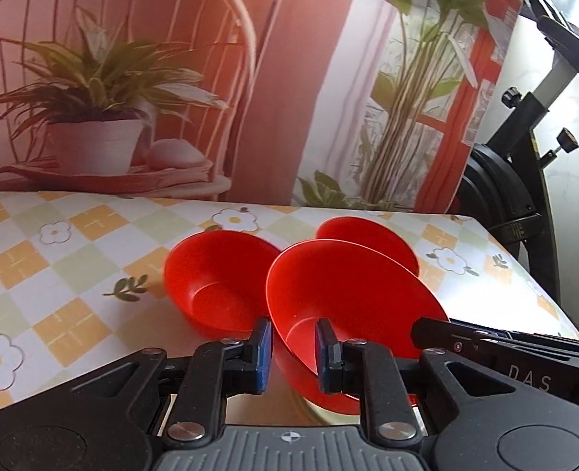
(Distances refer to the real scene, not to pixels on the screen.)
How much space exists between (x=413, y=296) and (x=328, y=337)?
0.357 feet

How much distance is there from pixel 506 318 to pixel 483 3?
0.563m

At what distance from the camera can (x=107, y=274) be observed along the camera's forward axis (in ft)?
1.090

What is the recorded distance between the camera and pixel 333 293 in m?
0.225

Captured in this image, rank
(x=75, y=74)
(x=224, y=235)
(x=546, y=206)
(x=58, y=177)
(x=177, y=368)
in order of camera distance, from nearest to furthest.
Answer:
(x=177, y=368) < (x=224, y=235) < (x=75, y=74) < (x=58, y=177) < (x=546, y=206)

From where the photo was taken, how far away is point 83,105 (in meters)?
0.411

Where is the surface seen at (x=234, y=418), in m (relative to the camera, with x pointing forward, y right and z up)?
(0.256, -0.044, -0.144)

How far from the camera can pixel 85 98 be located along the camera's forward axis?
40.6 cm

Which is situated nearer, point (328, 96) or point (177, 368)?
point (177, 368)

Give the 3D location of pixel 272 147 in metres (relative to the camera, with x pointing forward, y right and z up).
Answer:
(0.584, -0.028, 0.146)

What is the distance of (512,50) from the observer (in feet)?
2.944

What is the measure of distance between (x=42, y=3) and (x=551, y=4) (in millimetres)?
1059

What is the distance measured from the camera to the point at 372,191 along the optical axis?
0.713 metres

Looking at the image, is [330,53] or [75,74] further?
[330,53]

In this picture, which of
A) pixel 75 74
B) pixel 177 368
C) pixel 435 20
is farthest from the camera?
pixel 435 20

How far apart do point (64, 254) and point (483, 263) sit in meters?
0.583

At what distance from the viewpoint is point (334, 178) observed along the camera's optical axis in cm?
66.2

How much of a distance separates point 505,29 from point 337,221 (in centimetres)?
58.1

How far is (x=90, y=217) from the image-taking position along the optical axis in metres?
0.390

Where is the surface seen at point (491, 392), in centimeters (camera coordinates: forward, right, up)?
(7.1, 4.9, -3.8)

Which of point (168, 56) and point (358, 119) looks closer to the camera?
point (168, 56)

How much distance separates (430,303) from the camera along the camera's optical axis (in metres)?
0.206

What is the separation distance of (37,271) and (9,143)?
238 mm
